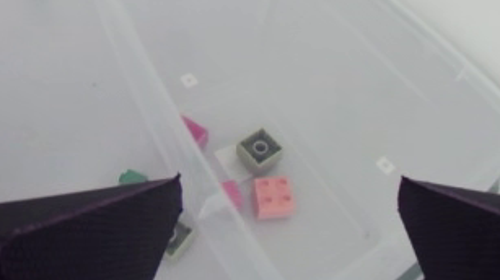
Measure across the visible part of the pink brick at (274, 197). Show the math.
Physical span ≈ 3.4 cm
Endpoints: (272, 178), (276, 217)
Apparent span = √((276 − 272)² + (217 − 178)²) = 39 px
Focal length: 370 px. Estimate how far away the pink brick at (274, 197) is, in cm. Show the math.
Distance = focal length × physical span ÷ apparent span = 370 × 3.4 ÷ 39 = 32.3 cm
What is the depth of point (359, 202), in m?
0.341
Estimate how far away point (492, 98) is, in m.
0.218
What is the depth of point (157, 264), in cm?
8.5
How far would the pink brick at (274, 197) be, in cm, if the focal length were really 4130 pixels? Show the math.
Distance = focal length × physical span ÷ apparent span = 4130 × 3.4 ÷ 39 = 360.1 cm
